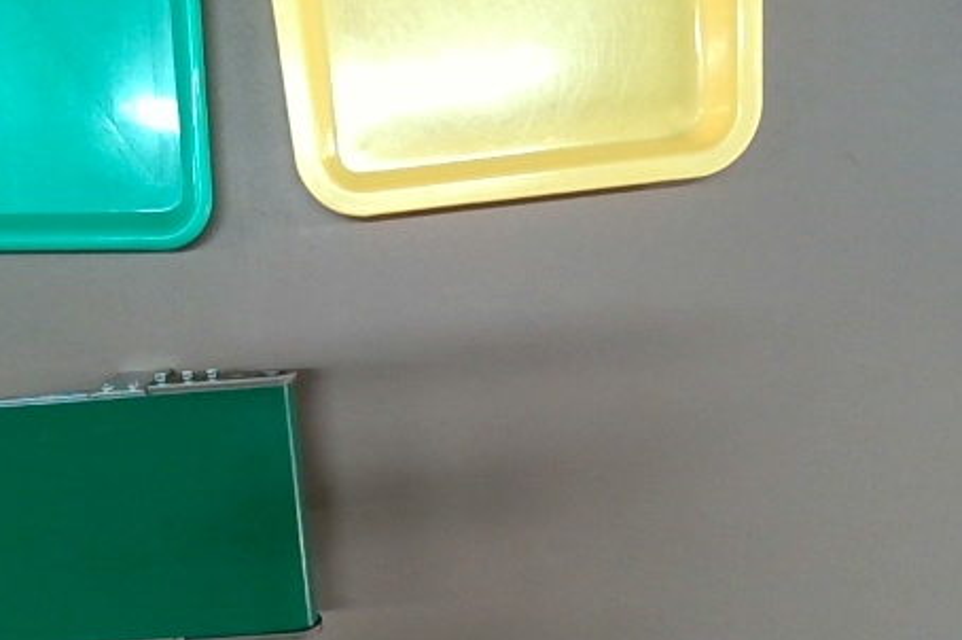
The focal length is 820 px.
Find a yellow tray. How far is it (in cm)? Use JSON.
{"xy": [477, 56], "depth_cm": 47.4}
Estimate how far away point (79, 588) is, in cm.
48.3
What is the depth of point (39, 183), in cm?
49.0
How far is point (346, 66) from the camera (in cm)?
47.4
